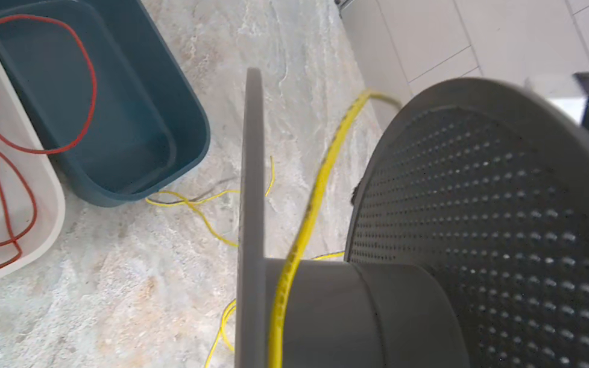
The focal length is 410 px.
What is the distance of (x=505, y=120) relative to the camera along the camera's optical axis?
4.27 inches

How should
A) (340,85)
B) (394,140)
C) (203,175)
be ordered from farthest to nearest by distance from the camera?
(340,85) > (203,175) > (394,140)

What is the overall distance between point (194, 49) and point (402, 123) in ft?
1.53

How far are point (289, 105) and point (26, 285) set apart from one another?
44.6 cm

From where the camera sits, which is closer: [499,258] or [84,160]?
[499,258]

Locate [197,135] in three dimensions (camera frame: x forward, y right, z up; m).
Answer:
(0.459, -0.116, 0.050)

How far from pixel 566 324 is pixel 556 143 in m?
0.04

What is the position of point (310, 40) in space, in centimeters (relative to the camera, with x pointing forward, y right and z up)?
(75.4, 1.9, 23.6)

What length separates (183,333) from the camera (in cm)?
42.3

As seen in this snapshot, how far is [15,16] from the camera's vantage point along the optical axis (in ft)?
1.20

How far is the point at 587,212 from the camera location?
0.285 feet

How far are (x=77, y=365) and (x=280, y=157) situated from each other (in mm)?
375

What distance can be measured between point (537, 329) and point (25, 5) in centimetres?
50.3

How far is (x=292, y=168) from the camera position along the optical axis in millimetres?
621

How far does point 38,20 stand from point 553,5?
28.28 inches

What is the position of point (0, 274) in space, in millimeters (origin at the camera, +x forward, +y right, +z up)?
(271, -222, -63)

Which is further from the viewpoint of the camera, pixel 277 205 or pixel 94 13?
pixel 277 205

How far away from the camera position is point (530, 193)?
10.0cm

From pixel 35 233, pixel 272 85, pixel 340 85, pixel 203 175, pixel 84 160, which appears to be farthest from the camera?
pixel 340 85

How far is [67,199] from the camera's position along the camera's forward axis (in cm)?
38.1

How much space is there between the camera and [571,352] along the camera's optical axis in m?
0.09

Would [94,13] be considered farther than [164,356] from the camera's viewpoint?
Yes

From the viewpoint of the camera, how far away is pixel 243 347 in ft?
0.21
